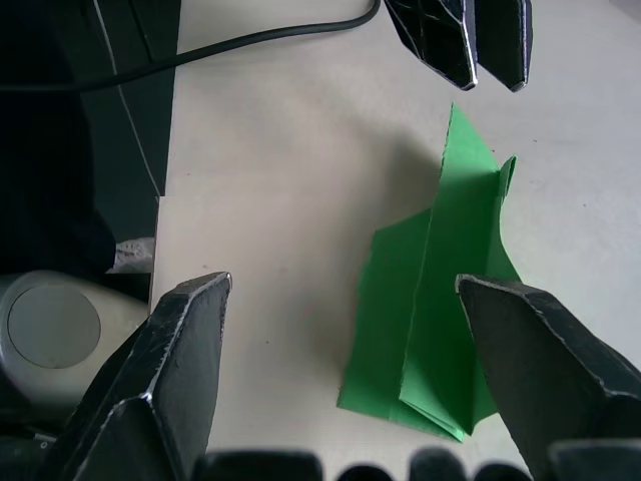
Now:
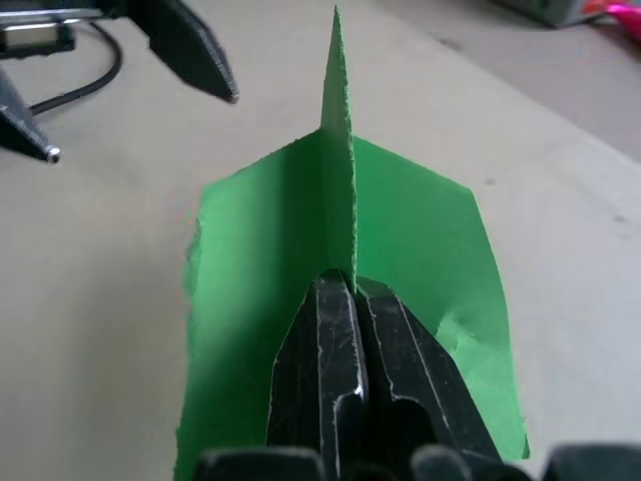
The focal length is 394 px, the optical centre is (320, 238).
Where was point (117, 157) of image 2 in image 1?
[366, 95]
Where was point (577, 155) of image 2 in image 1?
out of view
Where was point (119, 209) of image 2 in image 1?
[372, 143]
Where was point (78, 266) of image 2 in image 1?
[341, 183]
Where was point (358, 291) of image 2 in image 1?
on the gripper
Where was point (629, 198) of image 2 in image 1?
out of view
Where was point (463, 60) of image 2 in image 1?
out of view
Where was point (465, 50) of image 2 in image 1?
out of view
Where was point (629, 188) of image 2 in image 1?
out of view
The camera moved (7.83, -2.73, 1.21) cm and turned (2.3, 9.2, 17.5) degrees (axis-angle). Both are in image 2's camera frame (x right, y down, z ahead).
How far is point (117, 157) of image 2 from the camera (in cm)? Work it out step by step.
Same point in image 1: (366, 95)
Lens distortion: small
With the camera's turn undone = (366, 95) rotated by (-2.3, -9.2, -17.5) degrees = (261, 115)
Disparity in x = 261 - 117 = 144 px
Pixels from centre = 261 - 320 = -59 px
Depth = (focal length * move right - pixels from centre * move ahead) / disparity = (394 * 7.83 - (-59) * 1.21) / 144 = (3085.02 - (-71.39)) / 144 = 3156.41 / 144 = 21.9 cm
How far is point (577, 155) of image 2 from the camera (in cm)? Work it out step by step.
Same point in image 1: out of view, so can't triangulate
Estimated depth ~ 23.0 cm
